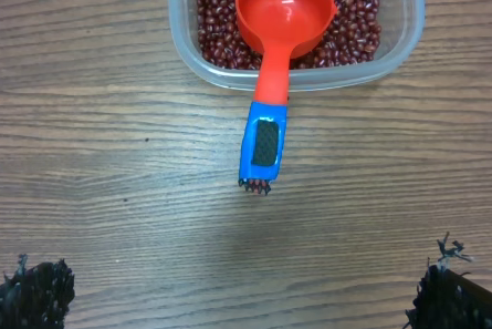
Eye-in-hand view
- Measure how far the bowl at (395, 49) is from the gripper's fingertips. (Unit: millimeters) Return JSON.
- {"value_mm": 189}
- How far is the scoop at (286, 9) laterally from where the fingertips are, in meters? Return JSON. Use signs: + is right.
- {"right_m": 0.027}
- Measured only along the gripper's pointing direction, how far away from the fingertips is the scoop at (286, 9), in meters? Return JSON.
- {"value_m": 0.207}
